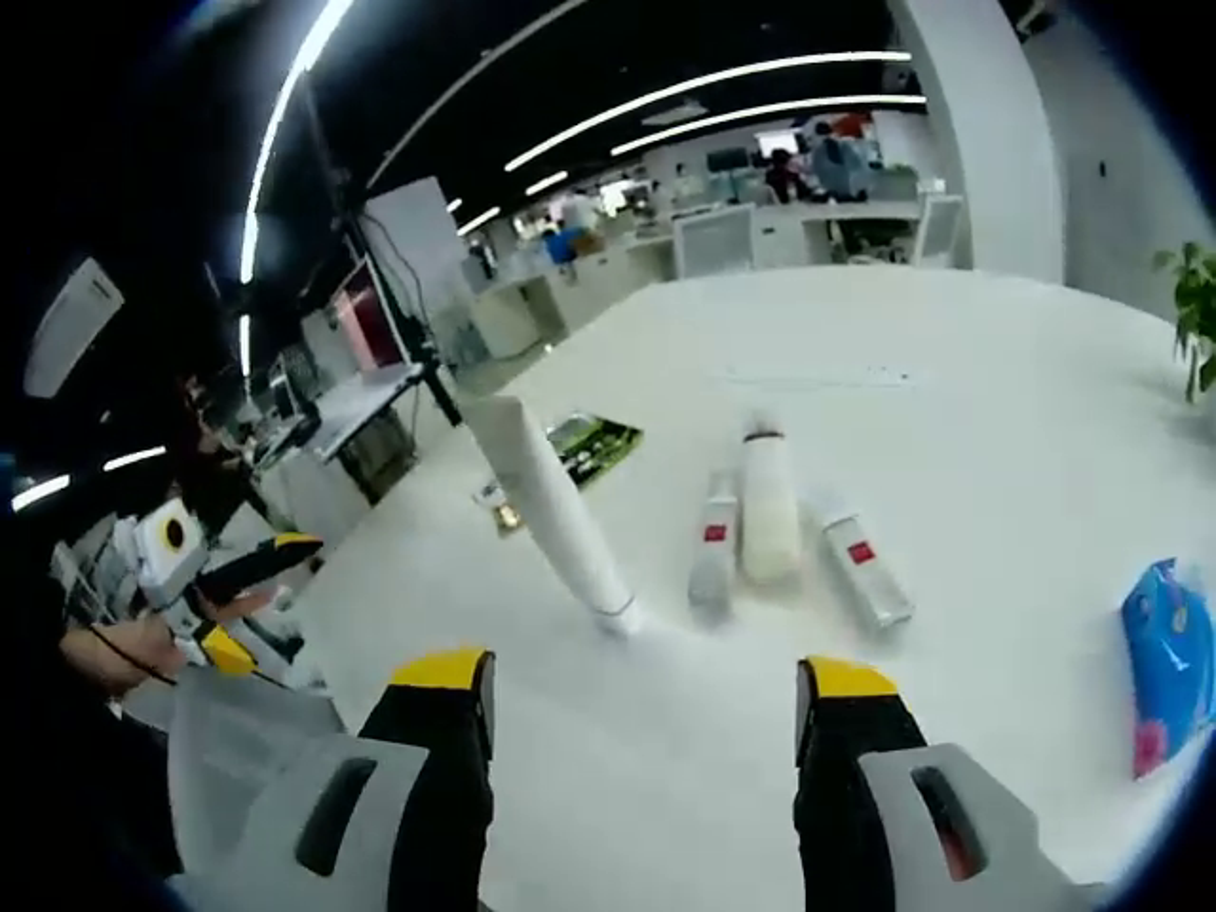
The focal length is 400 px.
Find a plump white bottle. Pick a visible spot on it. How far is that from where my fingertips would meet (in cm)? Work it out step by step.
Where the fingertips would meet: pixel (666, 639), depth ~ 12.8 cm
Plump white bottle: pixel (768, 506), depth ~ 26.8 cm
Forward = object depth - fingertip depth = 26.8 - 12.8 = 14.0 cm
Right of the fingertips ~ 8.3 cm
Down from the fingertips ~ -3.4 cm
Straight-line distance = sqrt(forward**2 + right**2 + down**2) = sqrt(14.0**2 + 8.3**2 + (-3.4)**2) = 16.6 cm
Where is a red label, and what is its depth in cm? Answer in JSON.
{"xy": [861, 553], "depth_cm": 21.8}
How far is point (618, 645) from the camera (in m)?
0.26
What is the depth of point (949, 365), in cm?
37.3
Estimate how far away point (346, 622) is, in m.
0.37
